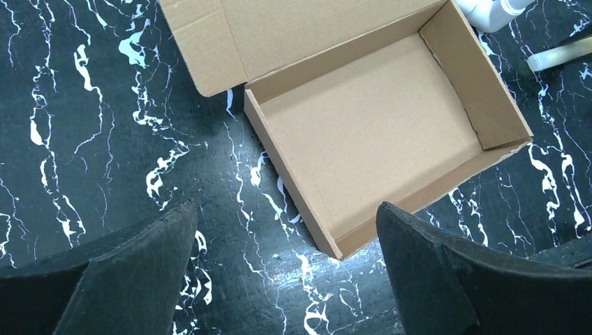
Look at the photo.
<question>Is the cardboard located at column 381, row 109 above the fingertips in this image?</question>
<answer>yes</answer>
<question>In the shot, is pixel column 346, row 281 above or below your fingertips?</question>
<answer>below</answer>
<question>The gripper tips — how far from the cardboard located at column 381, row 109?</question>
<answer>26.3 cm</answer>
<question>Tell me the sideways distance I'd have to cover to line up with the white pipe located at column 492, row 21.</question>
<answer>right 26.2 cm</answer>
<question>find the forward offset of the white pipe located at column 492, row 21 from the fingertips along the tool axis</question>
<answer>31.1 cm</answer>
